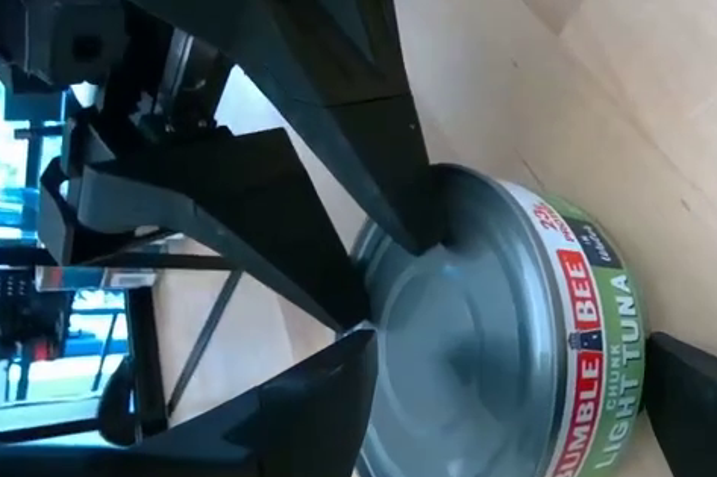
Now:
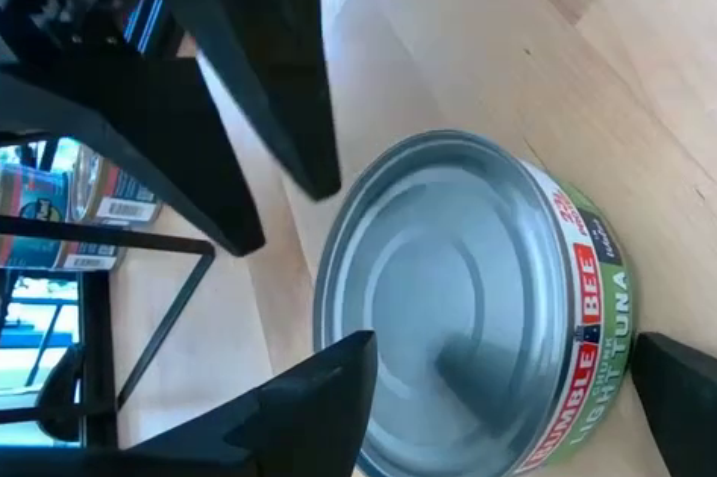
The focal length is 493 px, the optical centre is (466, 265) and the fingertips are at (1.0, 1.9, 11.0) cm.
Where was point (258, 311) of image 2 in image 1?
[289, 323]
